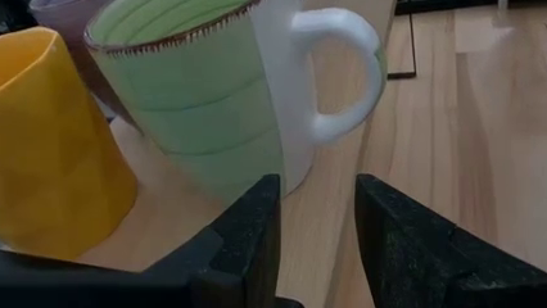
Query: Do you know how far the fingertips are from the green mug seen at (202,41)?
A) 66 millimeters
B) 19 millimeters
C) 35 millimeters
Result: A) 66 millimeters
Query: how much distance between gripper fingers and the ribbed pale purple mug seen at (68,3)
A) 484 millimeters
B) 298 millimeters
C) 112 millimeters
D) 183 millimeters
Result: D) 183 millimeters
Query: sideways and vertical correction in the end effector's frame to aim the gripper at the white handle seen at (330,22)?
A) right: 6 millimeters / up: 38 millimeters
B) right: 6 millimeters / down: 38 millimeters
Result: A) right: 6 millimeters / up: 38 millimeters
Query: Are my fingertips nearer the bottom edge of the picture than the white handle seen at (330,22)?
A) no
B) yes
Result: B) yes
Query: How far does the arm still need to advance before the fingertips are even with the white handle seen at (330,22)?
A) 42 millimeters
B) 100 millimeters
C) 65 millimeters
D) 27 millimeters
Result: C) 65 millimeters
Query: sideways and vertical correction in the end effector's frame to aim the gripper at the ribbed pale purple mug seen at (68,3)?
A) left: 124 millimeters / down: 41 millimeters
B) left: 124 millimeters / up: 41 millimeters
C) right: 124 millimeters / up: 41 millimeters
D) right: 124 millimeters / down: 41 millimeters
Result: B) left: 124 millimeters / up: 41 millimeters
